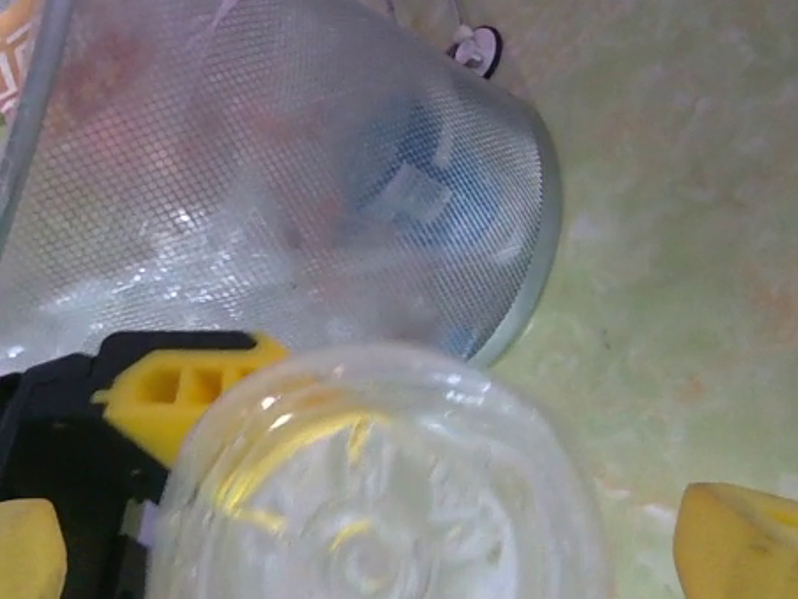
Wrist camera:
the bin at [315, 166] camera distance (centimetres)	29.9
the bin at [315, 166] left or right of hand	left
